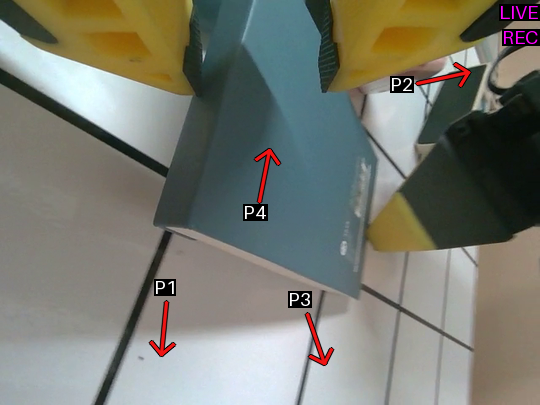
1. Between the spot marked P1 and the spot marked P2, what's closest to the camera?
The spot marked P1.
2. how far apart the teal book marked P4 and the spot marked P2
32.8 centimetres.
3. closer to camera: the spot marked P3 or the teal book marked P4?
The teal book marked P4.
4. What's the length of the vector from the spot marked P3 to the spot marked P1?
10.1 centimetres.
